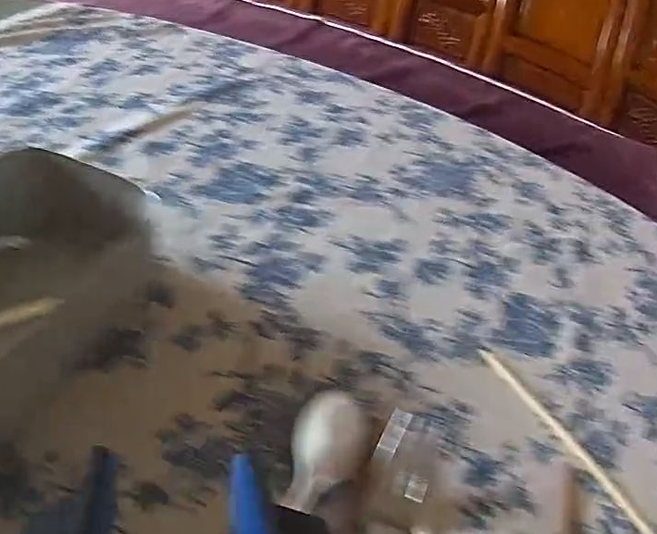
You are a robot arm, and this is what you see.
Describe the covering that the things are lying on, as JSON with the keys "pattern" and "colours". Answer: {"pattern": "floral", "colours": ["blue", "white"]}
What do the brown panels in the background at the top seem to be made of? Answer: Carved, polished wood
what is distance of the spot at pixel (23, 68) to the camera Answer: 52.4 cm.
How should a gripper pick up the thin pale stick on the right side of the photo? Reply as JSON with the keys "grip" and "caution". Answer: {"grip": "close the fingers across its narrow width, near the middle", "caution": "use light force so it doesn't snap or roll away"}
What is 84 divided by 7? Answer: 12
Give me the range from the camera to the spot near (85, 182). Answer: 31.4 cm.
